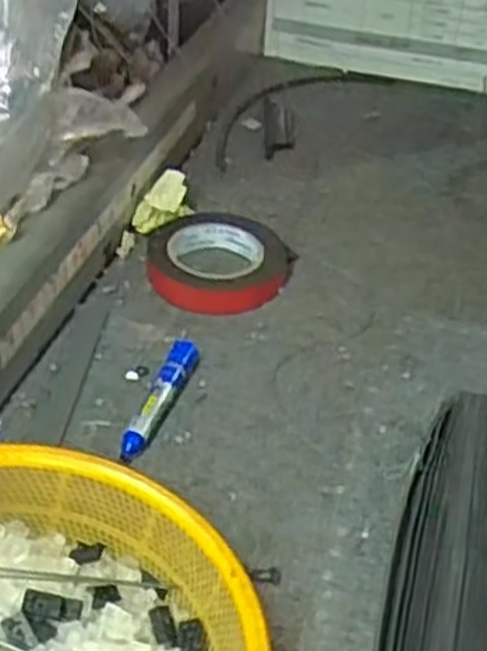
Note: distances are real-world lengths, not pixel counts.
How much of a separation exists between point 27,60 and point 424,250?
1.362ft

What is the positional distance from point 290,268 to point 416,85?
505mm

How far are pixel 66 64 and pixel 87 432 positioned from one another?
0.304 metres

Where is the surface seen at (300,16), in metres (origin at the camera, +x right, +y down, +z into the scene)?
(0.077, -0.419, 1.280)

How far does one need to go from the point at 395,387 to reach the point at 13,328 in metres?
0.296

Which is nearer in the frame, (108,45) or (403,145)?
(108,45)

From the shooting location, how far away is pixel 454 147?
41.95 inches

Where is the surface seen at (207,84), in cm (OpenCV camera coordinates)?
(-4.6, -30.0, 117.0)

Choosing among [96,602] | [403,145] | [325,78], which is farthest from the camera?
[325,78]

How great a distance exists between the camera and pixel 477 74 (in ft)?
3.977

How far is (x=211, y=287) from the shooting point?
2.603 feet

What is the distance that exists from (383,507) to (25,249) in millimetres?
332

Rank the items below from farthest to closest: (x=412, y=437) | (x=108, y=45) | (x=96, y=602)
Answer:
(x=108, y=45)
(x=412, y=437)
(x=96, y=602)

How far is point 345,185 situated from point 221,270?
20.5 centimetres

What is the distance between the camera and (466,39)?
1.211m

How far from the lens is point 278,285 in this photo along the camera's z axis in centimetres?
82.6

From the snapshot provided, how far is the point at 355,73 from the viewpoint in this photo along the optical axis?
4.128 feet

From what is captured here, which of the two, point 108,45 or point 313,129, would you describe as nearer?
point 108,45

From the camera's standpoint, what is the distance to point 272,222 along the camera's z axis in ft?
3.020

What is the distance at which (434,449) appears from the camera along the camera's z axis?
654 millimetres

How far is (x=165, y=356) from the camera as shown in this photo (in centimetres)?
72.3

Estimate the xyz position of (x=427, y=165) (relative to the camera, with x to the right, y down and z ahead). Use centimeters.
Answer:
(20.6, -17.8, 104.4)

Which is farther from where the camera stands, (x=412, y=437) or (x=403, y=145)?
(x=403, y=145)
